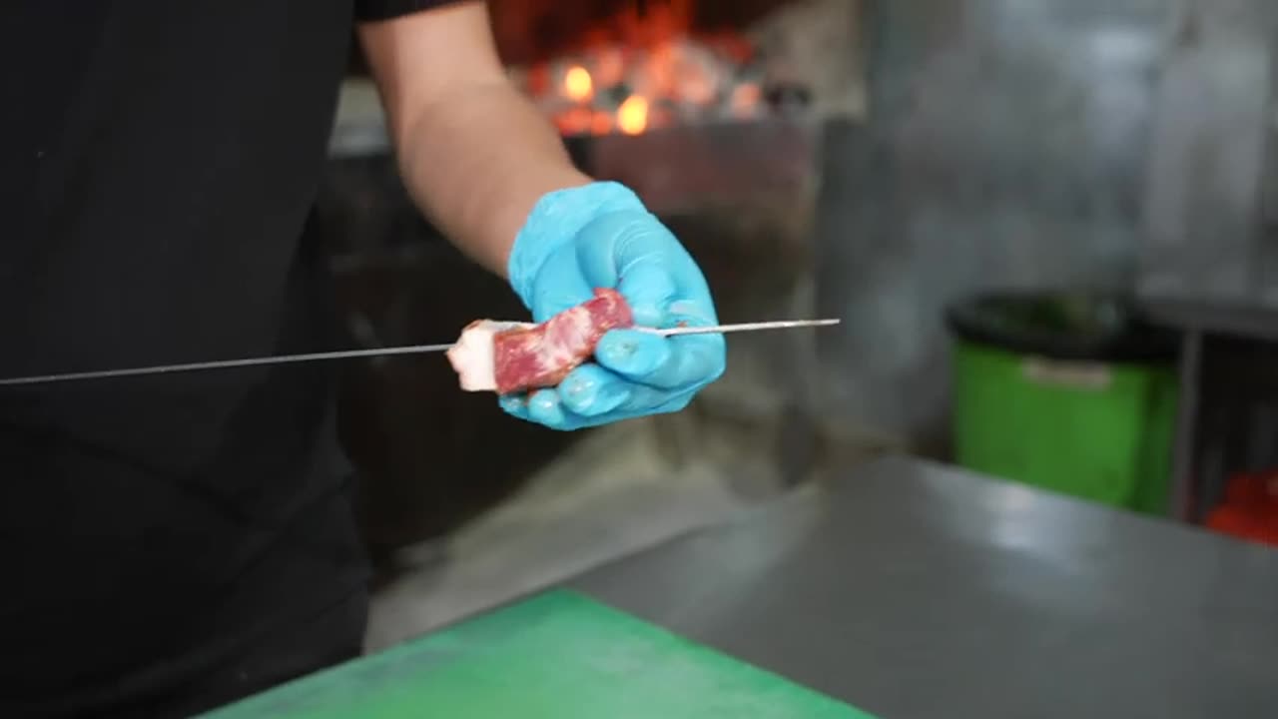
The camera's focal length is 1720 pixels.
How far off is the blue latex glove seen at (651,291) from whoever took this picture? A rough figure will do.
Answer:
Estimated at 95 cm.
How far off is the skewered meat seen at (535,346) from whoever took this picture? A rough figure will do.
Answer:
Estimated at 91 cm.
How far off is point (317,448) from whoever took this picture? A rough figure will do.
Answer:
Estimated at 109 cm.
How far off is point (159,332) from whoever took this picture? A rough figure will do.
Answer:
Estimated at 102 cm.
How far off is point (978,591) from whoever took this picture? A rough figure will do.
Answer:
Estimated at 105 cm.
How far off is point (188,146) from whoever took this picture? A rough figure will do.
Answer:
Estimated at 102 cm.
